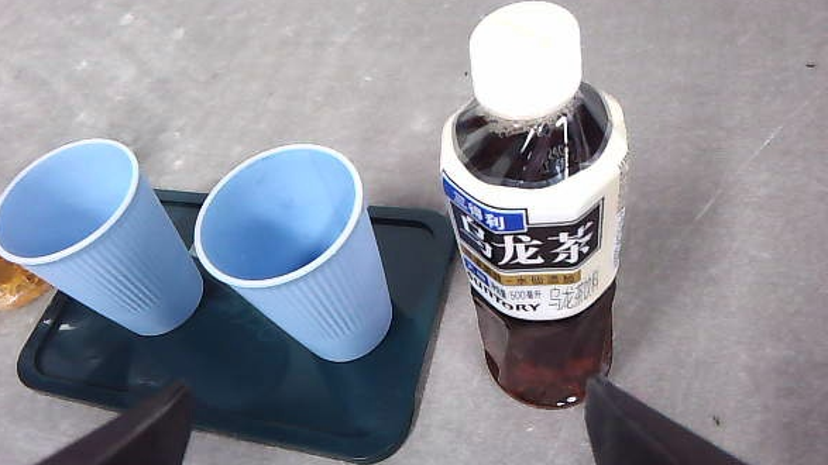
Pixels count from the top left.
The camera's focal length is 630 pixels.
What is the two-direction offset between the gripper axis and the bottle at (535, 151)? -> right by 43mm, up by 31mm
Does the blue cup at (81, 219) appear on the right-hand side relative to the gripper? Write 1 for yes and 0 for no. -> 0
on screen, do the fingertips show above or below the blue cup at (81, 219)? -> below
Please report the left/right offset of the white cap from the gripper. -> right by 38mm
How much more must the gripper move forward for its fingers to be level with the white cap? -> roughly 82mm
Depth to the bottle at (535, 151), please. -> roughly 190mm
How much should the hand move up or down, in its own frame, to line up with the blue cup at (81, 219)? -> down by 48mm
